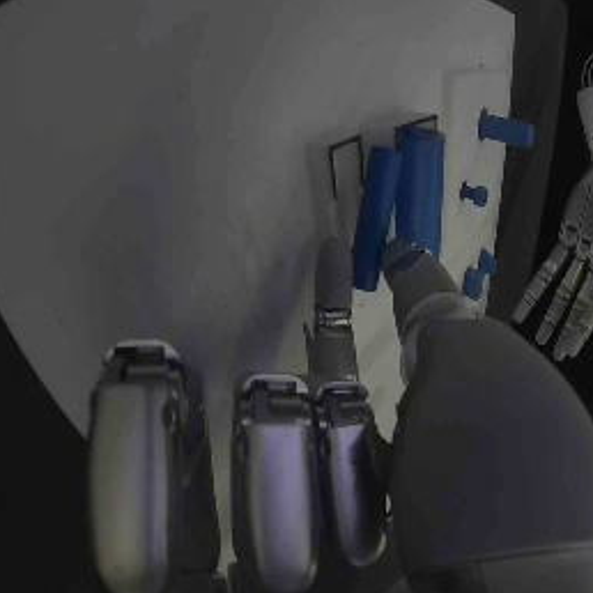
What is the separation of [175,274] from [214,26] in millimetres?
72

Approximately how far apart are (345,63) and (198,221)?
8.9 cm

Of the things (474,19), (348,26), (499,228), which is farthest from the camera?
(499,228)

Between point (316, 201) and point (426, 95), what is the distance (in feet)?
0.335

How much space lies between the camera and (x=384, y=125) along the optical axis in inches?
6.31

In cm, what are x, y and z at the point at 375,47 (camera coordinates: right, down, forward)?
(3.4, -10.6, 14.1)

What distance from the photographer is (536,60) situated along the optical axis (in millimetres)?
300

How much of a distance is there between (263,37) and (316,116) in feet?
0.123

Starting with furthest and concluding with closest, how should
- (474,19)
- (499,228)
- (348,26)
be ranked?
1. (499,228)
2. (474,19)
3. (348,26)

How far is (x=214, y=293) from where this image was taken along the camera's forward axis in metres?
0.128

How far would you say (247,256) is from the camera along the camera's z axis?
0.439 ft

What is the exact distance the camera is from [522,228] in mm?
443

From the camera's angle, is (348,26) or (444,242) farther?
(444,242)

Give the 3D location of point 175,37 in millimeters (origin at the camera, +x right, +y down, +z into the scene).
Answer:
(-44, -69, 91)

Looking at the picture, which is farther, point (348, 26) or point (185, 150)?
point (348, 26)

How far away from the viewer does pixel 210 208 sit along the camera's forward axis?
0.386 ft

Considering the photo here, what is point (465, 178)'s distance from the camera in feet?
0.757

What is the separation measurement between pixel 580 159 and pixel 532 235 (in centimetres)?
18.3

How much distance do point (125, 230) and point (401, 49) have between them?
6.12 inches

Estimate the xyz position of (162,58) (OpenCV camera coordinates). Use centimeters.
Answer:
(-4.8, -6.2, 9.1)

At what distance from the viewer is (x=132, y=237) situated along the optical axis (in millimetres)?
102

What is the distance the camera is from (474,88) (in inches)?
8.08
